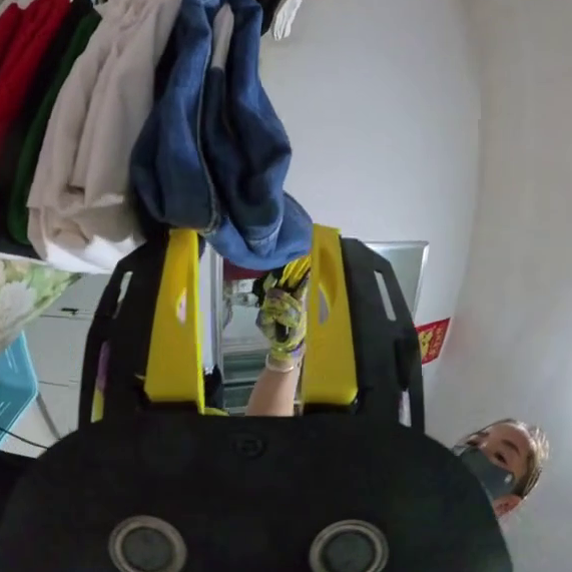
**Question:** In this image, which is closer: the spot at pixel (491, 387) or the spot at pixel (37, 332)?
**Answer:** It's the spot at pixel (37, 332).

**Question:** Looking at this photo, what's the depth of the spot at pixel (306, 182)?
**Answer:** Estimated at 1.57m.

**Question:** What's the camera's distance to the spot at pixel (436, 273)?
**Answer:** Looks like 1.96m.

**Question:** Estimate how far from the lens the spot at pixel (509, 308) is.
**Answer:** Roughly 1.62m.

**Question:** Range to the spot at pixel (426, 213)?
**Answer:** The depth is 1.78m.

**Question:** Range to the spot at pixel (92, 25)?
**Answer:** It's roughly 0.14m from the lens.

